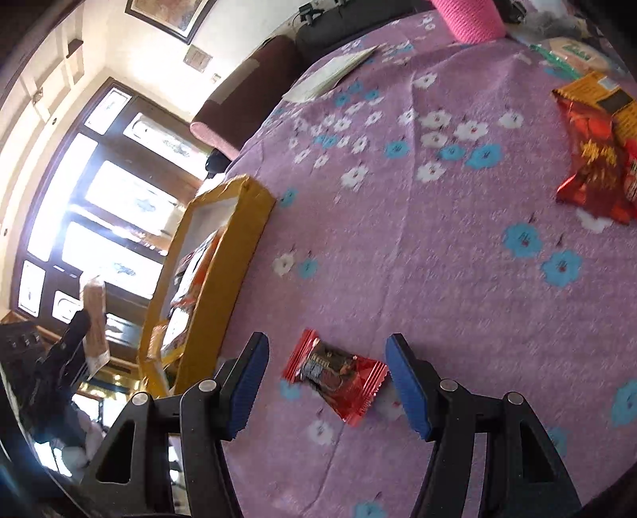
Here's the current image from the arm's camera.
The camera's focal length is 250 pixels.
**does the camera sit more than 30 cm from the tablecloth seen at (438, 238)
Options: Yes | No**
No

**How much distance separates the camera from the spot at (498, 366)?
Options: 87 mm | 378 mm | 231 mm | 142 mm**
87 mm

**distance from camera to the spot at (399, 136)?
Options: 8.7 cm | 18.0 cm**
18.0 cm

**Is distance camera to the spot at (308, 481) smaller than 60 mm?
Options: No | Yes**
No

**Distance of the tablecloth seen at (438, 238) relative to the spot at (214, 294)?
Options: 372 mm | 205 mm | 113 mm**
205 mm

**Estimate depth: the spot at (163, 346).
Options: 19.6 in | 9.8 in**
9.8 in

